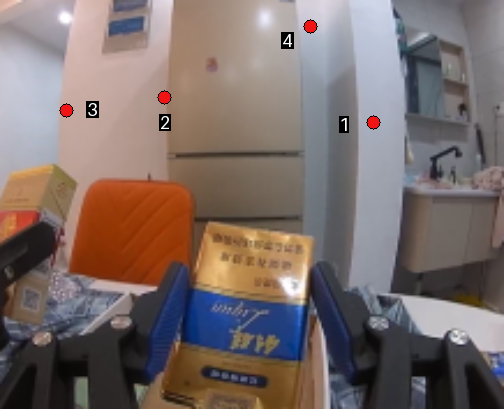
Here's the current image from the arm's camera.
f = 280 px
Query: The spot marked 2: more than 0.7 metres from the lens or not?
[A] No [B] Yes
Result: B
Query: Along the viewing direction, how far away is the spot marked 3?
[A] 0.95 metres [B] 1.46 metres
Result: B
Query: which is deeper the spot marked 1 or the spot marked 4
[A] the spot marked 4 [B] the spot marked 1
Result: A
